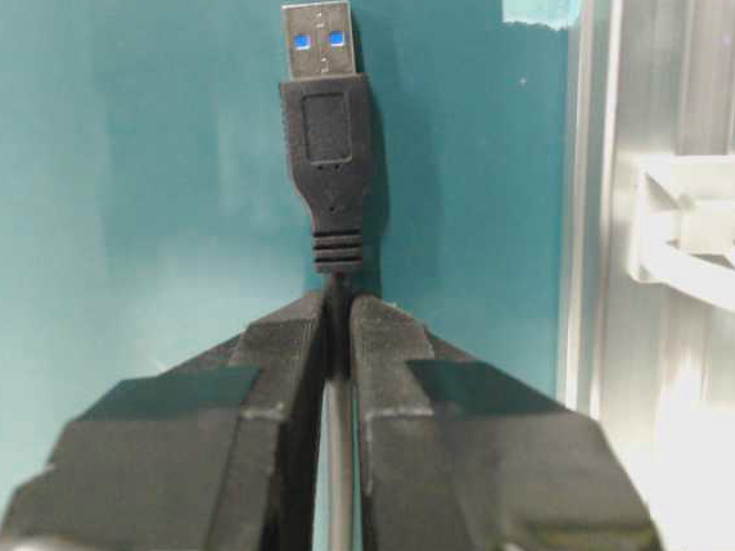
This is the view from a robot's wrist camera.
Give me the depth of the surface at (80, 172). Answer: about 15.3 cm
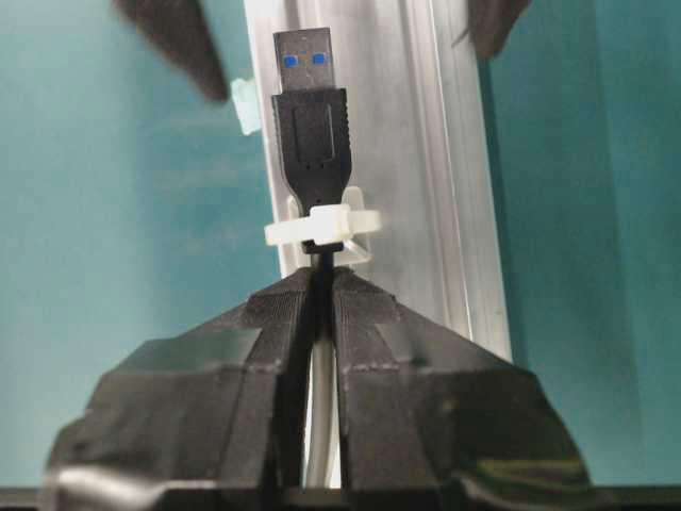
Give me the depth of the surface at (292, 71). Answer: about 15.1 cm
